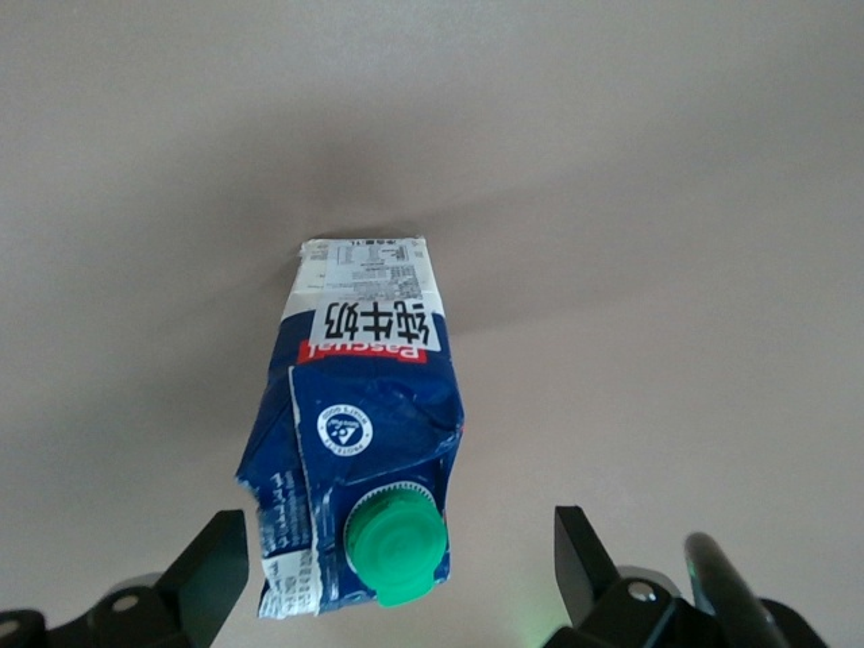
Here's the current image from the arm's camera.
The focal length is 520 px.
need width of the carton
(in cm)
6.6 centimeters

